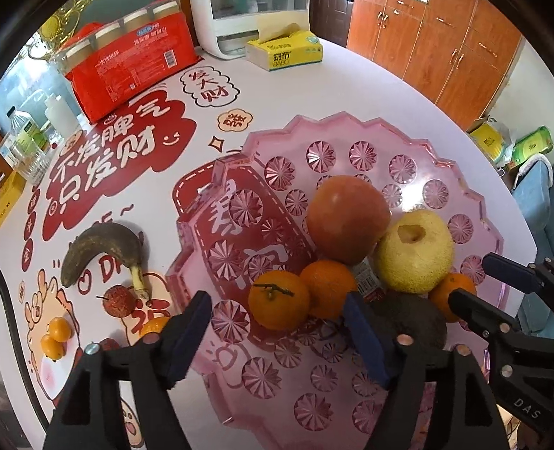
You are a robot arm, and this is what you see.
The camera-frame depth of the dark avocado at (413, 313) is 11.9 cm.
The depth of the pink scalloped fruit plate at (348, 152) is 19.2 cm.
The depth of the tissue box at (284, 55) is 32.9 cm.
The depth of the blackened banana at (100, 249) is 17.4 cm.
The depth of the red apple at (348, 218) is 14.6 cm.
